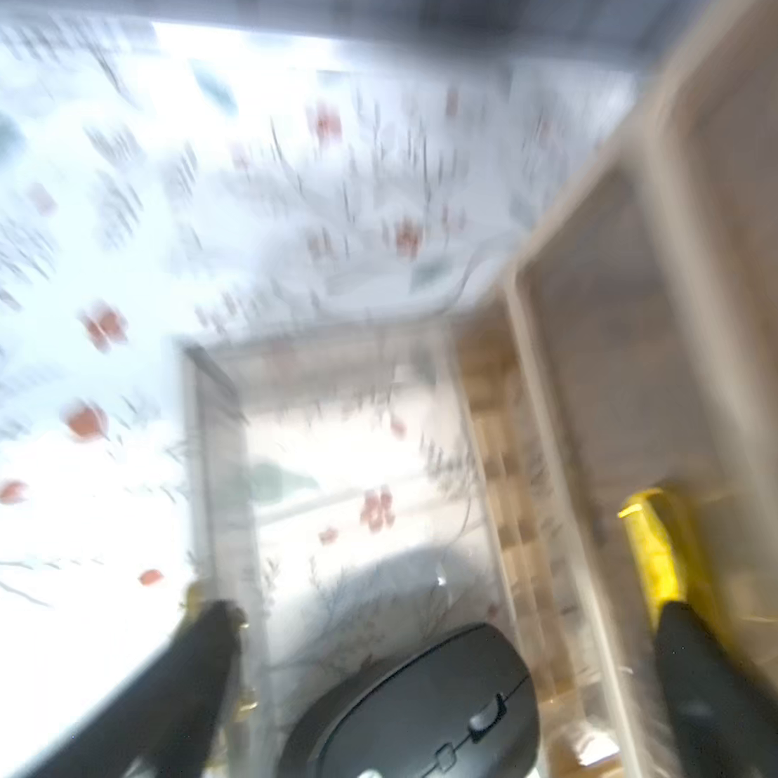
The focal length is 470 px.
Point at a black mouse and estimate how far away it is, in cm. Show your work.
Pixel: (438, 712)
Opposite edges: (317, 700), (536, 700)
Size in pixels = 536 − 317 = 219 px
Real size ≈ 8.4 cm
Distance = focal length × real size ÷ size in pixels = 470 × 8.4 ÷ 219 = 18.0 cm
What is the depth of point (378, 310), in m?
0.241
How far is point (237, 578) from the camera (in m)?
0.195
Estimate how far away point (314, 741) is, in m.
0.159
